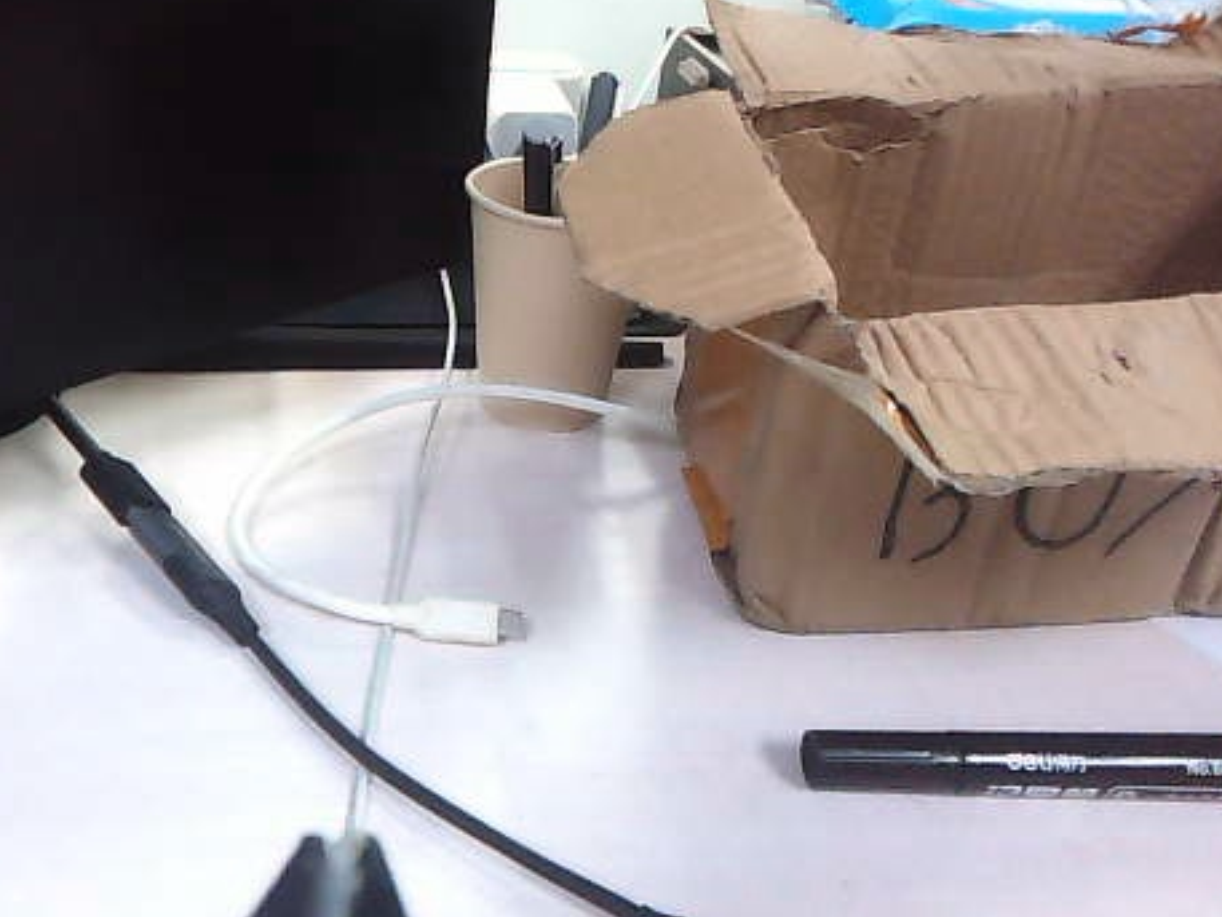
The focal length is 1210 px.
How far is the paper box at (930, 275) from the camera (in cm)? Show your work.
True span ~ 19.3 cm
Edge pixels: (930, 36), (930, 626)
Apparent span = 626 - 36 = 590 px
Depth = focal length * true span / apparent span = 1210 * 19.3 / 590 = 39.6 cm
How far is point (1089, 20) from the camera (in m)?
0.464
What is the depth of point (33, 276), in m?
0.365
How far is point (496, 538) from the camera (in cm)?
41.5
